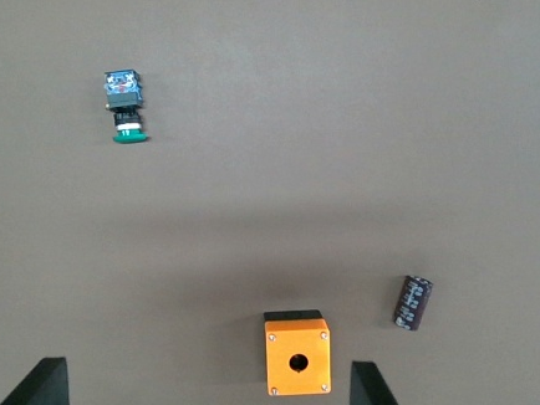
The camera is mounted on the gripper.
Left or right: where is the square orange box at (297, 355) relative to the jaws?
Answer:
right
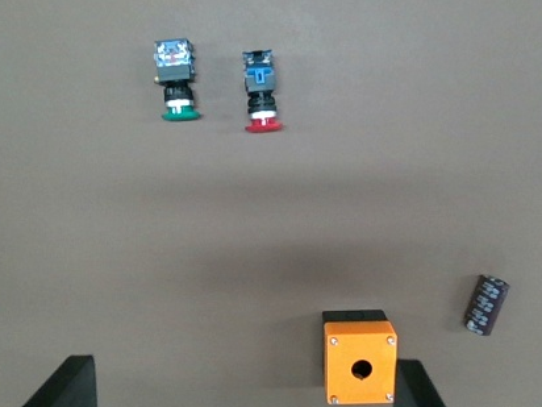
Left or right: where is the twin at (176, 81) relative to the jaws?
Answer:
left
